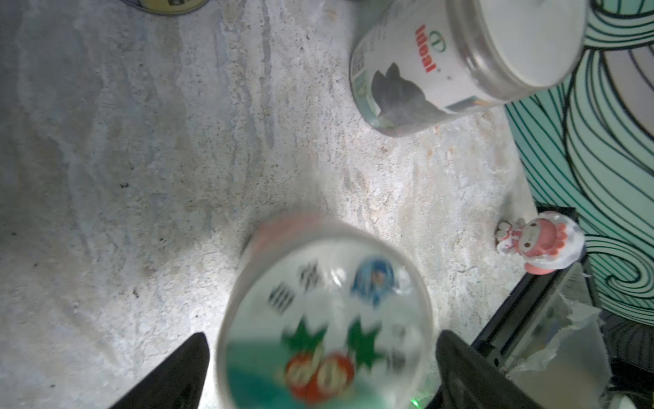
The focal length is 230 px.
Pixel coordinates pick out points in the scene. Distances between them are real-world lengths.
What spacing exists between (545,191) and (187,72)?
0.42m

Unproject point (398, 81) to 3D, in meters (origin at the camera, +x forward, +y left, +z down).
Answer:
(0.141, -0.043, -0.069)

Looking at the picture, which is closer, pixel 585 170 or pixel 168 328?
pixel 168 328

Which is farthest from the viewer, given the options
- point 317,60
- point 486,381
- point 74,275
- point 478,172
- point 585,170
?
point 585,170

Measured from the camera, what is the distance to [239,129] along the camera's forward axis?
0.15m

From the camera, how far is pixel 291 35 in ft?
0.53

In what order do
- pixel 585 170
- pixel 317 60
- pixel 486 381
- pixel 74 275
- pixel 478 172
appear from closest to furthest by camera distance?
pixel 486 381 → pixel 74 275 → pixel 317 60 → pixel 478 172 → pixel 585 170

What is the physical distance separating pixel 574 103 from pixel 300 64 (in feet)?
1.01

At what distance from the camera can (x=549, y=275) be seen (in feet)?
0.97

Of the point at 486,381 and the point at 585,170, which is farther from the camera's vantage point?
the point at 585,170

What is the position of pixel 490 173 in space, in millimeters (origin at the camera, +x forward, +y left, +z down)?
(244, -169, -29)

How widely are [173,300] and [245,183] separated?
80mm

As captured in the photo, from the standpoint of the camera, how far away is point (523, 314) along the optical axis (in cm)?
27.4

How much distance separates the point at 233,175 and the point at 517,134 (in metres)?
0.35

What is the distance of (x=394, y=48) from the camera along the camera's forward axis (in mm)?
136

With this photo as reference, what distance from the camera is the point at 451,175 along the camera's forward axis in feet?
0.73

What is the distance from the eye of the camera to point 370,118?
177 millimetres

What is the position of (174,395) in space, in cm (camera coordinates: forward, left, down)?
(7.1, 4.8, 5.7)

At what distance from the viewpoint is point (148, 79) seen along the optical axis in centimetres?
13.1

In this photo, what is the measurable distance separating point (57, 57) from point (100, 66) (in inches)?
0.67

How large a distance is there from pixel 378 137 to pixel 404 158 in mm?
30

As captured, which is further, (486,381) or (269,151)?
(269,151)

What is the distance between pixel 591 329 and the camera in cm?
33.5
